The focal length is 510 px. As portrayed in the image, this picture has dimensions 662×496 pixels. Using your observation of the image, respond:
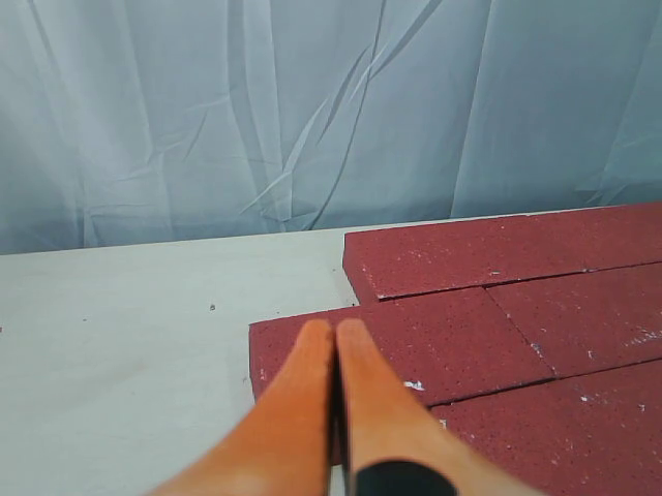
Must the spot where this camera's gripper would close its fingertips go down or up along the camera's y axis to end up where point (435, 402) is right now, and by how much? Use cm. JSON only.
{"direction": "down", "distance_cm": 10.4}

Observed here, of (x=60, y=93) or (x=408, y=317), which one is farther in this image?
(x=60, y=93)

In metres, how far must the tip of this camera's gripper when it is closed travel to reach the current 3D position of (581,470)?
0.314

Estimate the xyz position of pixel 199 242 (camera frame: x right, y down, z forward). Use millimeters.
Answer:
(-165, 23, 643)

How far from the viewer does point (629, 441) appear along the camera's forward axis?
0.369 metres

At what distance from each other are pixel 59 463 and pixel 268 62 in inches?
17.15

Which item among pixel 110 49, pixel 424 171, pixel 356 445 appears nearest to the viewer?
pixel 356 445

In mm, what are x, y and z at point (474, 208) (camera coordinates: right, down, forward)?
(209, -23, 741)

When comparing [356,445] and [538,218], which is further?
[538,218]

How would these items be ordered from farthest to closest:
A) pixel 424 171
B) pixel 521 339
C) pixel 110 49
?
pixel 424 171, pixel 110 49, pixel 521 339

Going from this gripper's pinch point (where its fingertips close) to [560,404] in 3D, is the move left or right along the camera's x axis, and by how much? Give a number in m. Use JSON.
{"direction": "right", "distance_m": 0.174}

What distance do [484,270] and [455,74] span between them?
250 mm

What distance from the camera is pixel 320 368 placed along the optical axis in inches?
3.63

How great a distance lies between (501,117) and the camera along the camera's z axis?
670mm

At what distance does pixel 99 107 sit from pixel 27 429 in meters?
0.336

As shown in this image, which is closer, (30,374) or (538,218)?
(30,374)

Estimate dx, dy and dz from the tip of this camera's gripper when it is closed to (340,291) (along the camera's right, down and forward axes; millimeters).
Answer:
(10, 45, 455)

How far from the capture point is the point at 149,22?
536 millimetres

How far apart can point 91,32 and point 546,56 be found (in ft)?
1.719

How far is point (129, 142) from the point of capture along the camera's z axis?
0.599m

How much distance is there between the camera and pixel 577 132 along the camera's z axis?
70.3 centimetres

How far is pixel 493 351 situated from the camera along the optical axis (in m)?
0.438

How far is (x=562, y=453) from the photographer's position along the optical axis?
359 mm

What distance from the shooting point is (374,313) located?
47.1 centimetres

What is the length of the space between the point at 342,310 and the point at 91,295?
0.907 ft

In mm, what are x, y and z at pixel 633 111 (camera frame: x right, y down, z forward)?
(414, -155, 703)

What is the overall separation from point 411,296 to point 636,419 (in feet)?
0.667
